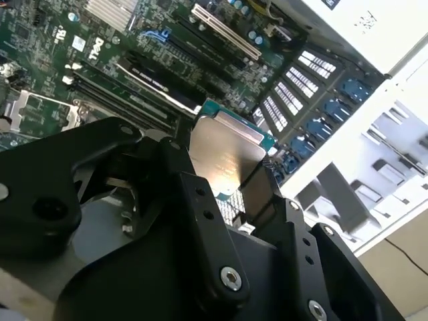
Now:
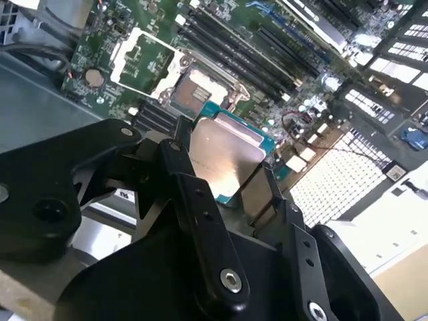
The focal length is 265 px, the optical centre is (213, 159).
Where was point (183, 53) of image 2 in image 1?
[79, 106]
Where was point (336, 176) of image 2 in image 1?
hidden
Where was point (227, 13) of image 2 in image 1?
[114, 70]
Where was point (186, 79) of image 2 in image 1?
hidden
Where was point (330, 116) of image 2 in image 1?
hidden
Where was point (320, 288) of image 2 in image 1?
on the gripper
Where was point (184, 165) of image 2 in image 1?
on the gripper
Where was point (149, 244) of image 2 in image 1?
on the gripper
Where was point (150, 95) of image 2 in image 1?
hidden
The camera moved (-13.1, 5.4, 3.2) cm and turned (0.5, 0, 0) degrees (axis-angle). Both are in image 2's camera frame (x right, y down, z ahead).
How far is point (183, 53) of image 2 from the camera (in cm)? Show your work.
Same point in image 1: (79, 106)
Lens distortion: small
With the camera's turn undone = (79, 106) rotated by (-0.5, 0, 0) degrees = (79, 108)
Parallax in x = 79 - 183 = -104 px
Pixels from centre = 79 - 213 = -134 px
Depth = (focal length * move right - pixels from centre * move ahead) / parallax = (265 * (-13.1) - (-134) * 3.2) / (-104) = (-3471.5 - (-428.8)) / (-104) = -3042.7 / (-104) = 29.3 cm
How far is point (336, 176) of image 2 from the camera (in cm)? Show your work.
Same point in image 1: hidden, so can't triangulate
Estimated depth ~ 29.4 cm
